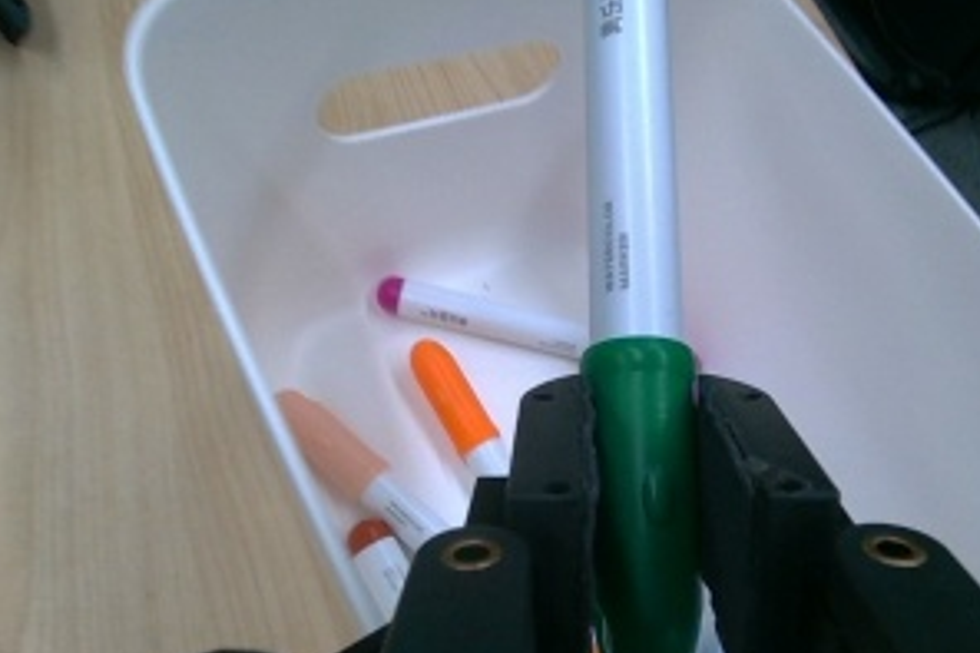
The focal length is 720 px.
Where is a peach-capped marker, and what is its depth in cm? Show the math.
Position in the image: (352, 469)
Endpoints: (333, 489), (371, 452)
Apparent size = sqrt((371 - 333)**2 + (489 - 452)**2) = 53 px
Real size ~ 1.8 cm
Depth = focal length * real size / apparent size = 720 * 1.8 / 53 = 24.5 cm
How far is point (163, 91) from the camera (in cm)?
15.3
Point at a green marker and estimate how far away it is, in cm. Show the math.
Position in the image: (637, 359)
Endpoints: (593, 340), (679, 338)
Apparent size = sqrt((679 - 593)**2 + (340 - 338)**2) = 86 px
Real size ~ 1.3 cm
Depth = focal length * real size / apparent size = 720 * 1.3 / 86 = 10.9 cm
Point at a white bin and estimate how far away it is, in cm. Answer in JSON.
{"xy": [862, 306], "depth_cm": 23.7}
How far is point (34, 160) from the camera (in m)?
0.284
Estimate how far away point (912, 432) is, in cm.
23.9
